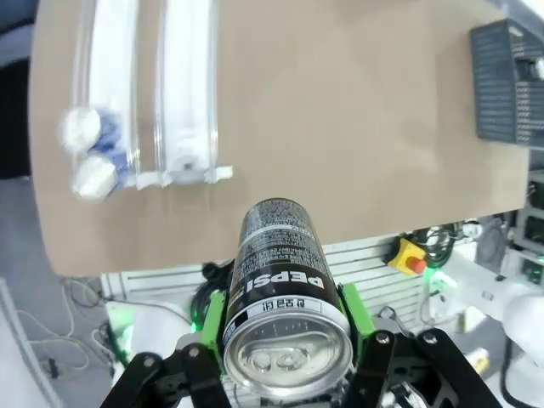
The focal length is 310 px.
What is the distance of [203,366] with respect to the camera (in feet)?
0.30

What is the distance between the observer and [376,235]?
573 millimetres

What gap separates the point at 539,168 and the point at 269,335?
264.5 centimetres

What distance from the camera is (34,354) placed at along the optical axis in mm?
1255

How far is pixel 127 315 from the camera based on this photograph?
0.60 m

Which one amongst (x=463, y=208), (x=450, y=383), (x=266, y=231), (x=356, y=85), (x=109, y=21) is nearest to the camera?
(x=450, y=383)

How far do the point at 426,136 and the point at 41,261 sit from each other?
1.64 m

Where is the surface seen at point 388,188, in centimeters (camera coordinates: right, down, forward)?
(22.0, -3.9, 55.9)

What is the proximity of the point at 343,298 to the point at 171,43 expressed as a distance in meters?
0.43

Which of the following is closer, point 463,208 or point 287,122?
point 287,122

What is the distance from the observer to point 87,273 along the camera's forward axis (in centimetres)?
44.2

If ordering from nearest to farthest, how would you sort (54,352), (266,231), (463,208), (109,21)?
(266,231), (109,21), (463,208), (54,352)

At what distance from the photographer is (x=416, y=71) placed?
525 mm

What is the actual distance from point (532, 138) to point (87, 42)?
98.4cm

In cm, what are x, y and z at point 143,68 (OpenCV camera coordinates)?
(-19.1, -20.7, 39.5)

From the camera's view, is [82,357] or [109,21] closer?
[109,21]

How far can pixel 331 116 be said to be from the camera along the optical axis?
49.7 cm

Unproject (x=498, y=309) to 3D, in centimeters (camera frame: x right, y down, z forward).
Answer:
(55.9, 24.9, 59.2)

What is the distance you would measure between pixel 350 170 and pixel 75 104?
466 millimetres

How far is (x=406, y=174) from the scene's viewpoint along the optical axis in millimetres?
564

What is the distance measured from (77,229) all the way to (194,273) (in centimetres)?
27.5

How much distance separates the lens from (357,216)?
0.55 metres

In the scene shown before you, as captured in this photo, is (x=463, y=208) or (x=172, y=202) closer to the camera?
(x=172, y=202)
